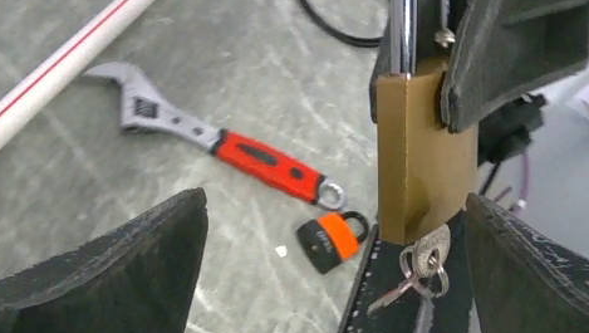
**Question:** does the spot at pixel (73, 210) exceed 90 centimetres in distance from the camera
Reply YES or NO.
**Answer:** NO

